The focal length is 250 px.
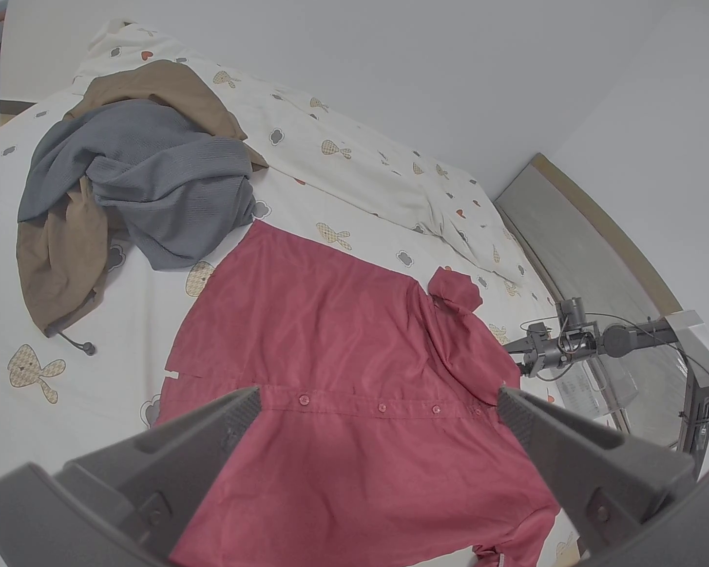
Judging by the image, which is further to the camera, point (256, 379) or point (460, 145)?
point (460, 145)

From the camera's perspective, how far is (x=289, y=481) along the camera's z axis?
218 mm

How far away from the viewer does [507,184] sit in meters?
1.264

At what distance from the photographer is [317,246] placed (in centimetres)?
42.8

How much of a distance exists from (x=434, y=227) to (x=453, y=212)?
0.144m

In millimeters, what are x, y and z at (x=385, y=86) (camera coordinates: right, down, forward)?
(109, -760, 807)

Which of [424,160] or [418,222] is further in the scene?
[424,160]

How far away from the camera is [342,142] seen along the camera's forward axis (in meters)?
0.626

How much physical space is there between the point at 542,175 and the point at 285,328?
1.440 m

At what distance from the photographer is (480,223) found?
2.757ft

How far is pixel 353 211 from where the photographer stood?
1.965 ft

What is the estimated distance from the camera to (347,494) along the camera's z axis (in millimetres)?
230

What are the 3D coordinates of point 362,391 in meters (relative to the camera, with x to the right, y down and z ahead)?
(0.009, 0.141, 0.319)

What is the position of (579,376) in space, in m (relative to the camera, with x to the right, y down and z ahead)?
(0.732, 0.322, 0.625)

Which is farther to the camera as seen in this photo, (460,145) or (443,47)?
(460,145)

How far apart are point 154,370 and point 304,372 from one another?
17.2 centimetres

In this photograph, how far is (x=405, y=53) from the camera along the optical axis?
0.709 m

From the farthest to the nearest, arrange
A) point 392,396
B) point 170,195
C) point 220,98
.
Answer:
point 220,98 > point 392,396 > point 170,195

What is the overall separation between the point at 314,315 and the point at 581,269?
1128mm

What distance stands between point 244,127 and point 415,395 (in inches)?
28.29

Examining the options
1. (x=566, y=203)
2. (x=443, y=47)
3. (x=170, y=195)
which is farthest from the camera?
(x=566, y=203)

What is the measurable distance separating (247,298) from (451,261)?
0.536 meters

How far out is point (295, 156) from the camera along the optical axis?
1.895ft
